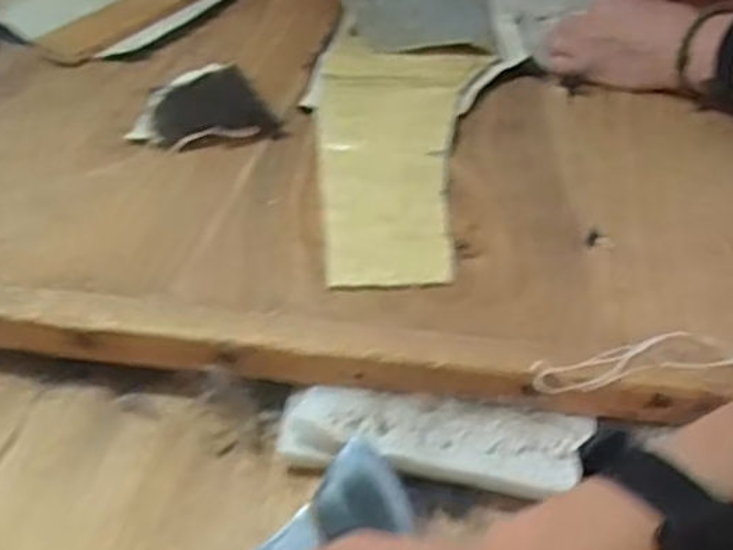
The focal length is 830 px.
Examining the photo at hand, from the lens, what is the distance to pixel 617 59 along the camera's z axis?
0.666 meters

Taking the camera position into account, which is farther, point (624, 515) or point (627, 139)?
point (627, 139)

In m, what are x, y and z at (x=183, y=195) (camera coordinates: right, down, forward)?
(-0.119, -0.052, 0.543)

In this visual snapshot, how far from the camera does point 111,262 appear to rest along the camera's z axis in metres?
0.481

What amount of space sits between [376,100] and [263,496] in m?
0.343

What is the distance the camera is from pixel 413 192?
0.548 meters

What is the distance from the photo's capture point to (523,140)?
60.8cm

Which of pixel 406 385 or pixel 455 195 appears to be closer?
pixel 406 385

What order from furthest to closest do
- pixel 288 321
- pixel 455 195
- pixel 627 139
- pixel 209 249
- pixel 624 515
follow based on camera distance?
1. pixel 627 139
2. pixel 455 195
3. pixel 209 249
4. pixel 288 321
5. pixel 624 515

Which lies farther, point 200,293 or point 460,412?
point 200,293

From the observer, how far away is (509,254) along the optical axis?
1.611ft

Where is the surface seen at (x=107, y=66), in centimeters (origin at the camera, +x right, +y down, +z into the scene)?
(-22.1, -17.8, 70.6)

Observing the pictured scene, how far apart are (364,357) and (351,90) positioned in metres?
0.302

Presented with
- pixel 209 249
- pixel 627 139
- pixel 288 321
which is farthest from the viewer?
pixel 627 139

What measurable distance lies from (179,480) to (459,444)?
5.49 inches

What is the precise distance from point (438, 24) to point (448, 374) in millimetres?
411

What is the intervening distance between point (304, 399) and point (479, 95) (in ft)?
1.136

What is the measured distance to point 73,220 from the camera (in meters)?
0.516

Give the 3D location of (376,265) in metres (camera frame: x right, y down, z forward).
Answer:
(0.006, -0.006, 0.478)

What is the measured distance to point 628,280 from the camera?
18.55 inches

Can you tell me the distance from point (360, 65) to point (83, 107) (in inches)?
8.95

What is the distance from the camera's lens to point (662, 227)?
517mm

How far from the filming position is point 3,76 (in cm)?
69.7
